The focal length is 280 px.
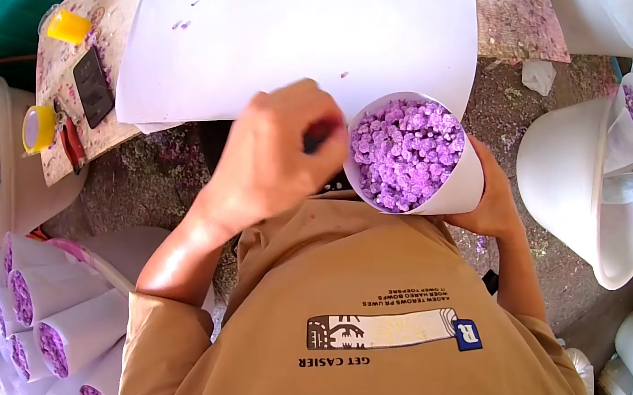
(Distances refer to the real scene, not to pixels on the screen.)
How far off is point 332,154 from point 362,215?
121 millimetres

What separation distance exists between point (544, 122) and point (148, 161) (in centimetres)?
161.9

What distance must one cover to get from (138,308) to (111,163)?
1.16 meters

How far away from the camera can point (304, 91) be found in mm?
206

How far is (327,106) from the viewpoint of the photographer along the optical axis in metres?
0.21

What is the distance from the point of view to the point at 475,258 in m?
1.12

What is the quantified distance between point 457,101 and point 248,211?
388 millimetres

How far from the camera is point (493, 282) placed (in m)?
0.37

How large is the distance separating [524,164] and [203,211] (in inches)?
48.04

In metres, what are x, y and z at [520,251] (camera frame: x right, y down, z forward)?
(0.281, 0.067, 0.304)

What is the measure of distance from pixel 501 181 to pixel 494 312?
0.17 metres

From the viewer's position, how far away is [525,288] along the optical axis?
303 mm

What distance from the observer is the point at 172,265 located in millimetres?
230

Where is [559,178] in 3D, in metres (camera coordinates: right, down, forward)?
(0.912, -0.102, 0.751)

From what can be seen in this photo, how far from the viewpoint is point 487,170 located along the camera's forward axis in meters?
0.29

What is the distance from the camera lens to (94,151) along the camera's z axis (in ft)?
1.33

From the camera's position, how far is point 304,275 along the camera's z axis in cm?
23.6

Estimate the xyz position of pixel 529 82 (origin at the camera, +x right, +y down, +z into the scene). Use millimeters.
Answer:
(984, -576, 940)
